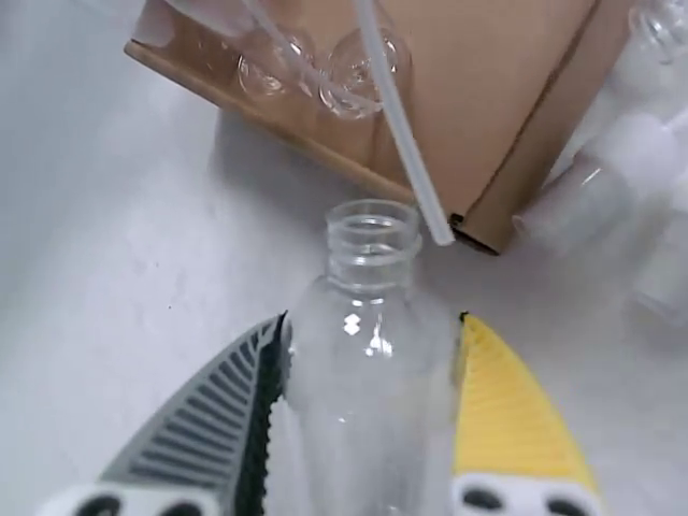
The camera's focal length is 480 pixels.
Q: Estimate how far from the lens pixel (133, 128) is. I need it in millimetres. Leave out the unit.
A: 279
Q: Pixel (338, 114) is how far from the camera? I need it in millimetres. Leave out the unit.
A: 206
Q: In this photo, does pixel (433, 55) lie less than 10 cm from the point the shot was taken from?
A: No.
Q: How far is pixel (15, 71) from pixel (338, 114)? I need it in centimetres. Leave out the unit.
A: 31.5
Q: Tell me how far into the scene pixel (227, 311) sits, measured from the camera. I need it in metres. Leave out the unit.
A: 0.223
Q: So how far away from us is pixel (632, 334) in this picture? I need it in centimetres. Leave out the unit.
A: 13.9
